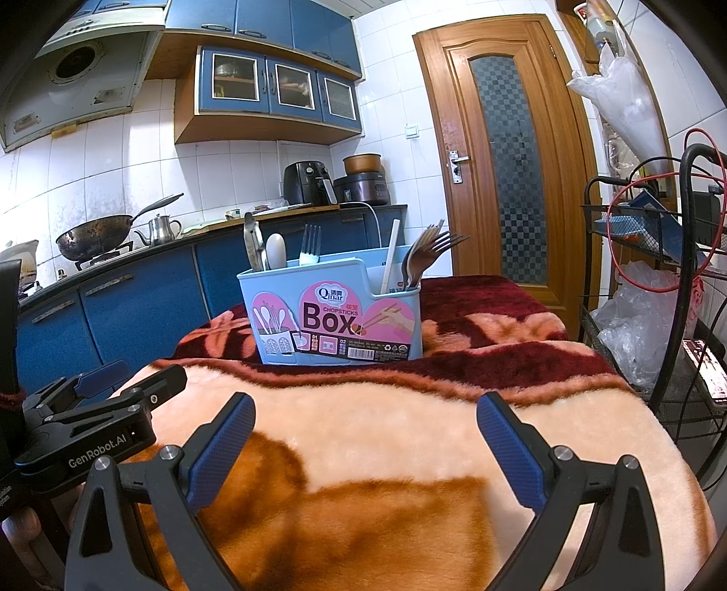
Seen from the camera, of the spot at pixel (136, 328) and the spot at pixel (362, 142) the further one is the spot at pixel (362, 142).
The camera depth at the spot at pixel (450, 265) is 61 inches.
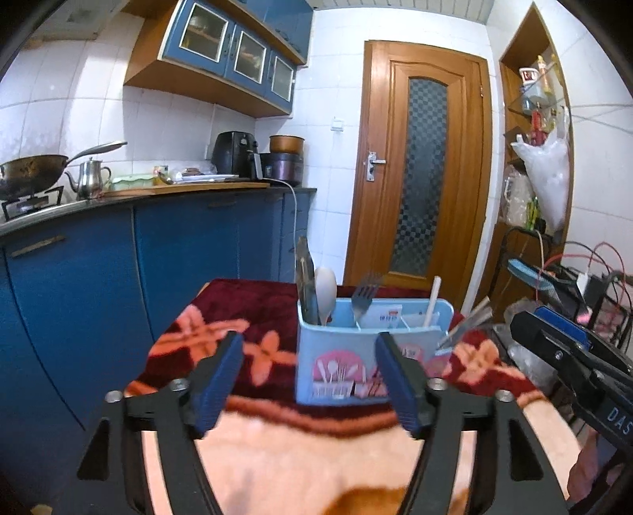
Seen from the camera, of the spot at pixel (388, 90) and the spot at pixel (263, 128) the further one is the spot at pixel (263, 128).
The camera depth at the spot at pixel (300, 340) is 9 inches.
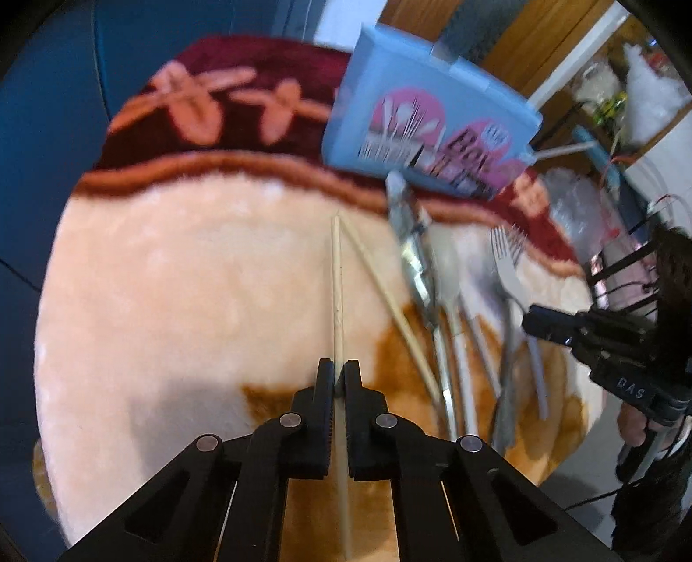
Seen from the camera, of the spot at pixel (198, 199) and the spot at pixel (344, 87) the further one is the spot at pixel (344, 87).
The camera depth at the spot at pixel (333, 169) is 7 inches.
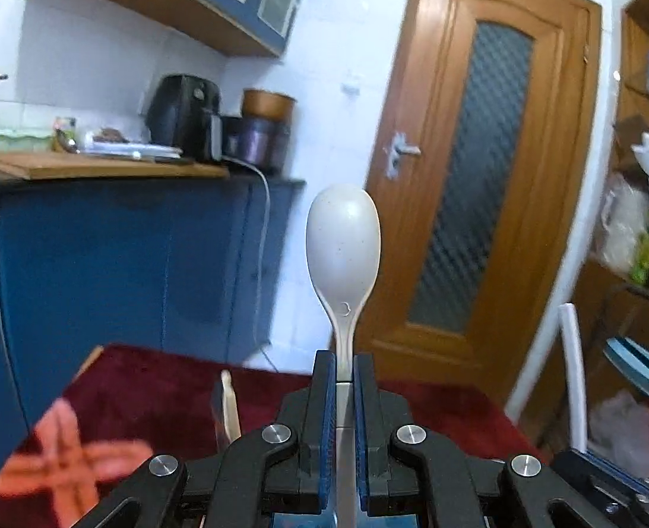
Seen from the camera, of the spot at pixel (131, 99) and the spot at pixel (476, 348) the further one is the spot at pixel (476, 348).
The camera depth at the spot at pixel (347, 494) is 4 inches.
